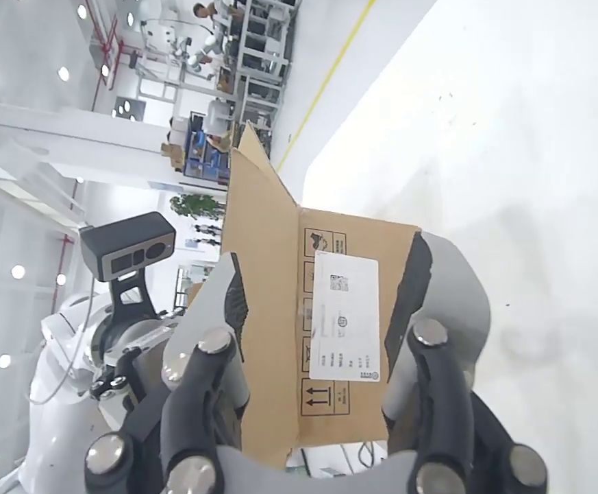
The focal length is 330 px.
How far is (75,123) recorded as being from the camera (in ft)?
15.58

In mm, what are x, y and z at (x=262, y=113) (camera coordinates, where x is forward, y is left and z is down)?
(5300, 600, -2108)

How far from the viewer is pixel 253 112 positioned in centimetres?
528.3

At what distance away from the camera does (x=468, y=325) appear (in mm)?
86

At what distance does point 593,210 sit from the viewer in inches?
7.86

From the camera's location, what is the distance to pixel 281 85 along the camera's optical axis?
5073 millimetres

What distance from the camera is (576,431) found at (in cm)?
18.2

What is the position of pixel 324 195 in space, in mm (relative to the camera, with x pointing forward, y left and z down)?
(789, -56, -123)

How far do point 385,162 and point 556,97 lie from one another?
0.916 feet

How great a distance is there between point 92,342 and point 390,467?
31.7 centimetres

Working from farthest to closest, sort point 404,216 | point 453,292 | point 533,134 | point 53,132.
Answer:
point 53,132 → point 404,216 → point 533,134 → point 453,292

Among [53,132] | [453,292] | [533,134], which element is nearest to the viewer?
[453,292]

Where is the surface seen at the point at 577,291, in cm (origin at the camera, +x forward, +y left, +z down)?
(20.1, -19.0, 3.0)

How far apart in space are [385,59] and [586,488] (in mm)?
2214

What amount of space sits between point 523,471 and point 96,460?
0.285 feet

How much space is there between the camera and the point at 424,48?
44.5 centimetres

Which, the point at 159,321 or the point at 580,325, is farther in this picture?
the point at 159,321

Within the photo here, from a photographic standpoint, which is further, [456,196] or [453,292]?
[456,196]

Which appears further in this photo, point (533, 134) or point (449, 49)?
point (449, 49)

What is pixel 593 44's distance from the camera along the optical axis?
0.21m

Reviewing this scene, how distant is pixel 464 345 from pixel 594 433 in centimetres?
18.3

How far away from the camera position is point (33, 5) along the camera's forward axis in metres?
4.38

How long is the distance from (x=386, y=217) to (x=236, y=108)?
523.1 cm
